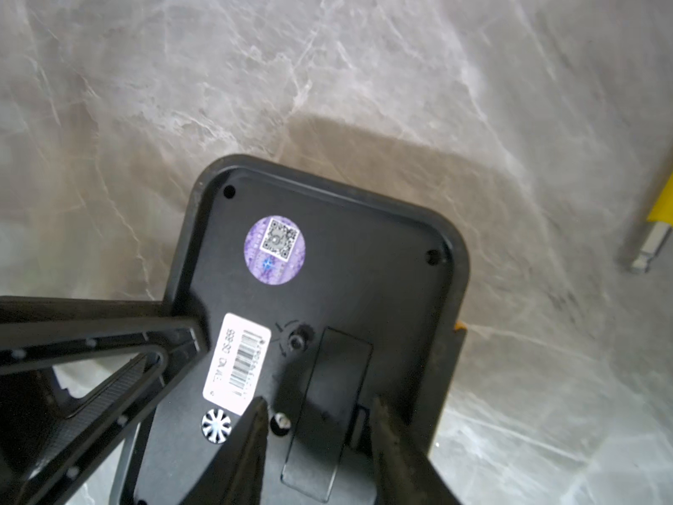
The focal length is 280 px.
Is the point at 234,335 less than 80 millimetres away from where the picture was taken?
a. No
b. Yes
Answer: a.
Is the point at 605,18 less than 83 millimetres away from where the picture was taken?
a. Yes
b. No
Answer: b.
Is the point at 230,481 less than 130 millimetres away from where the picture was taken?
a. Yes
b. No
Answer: a.
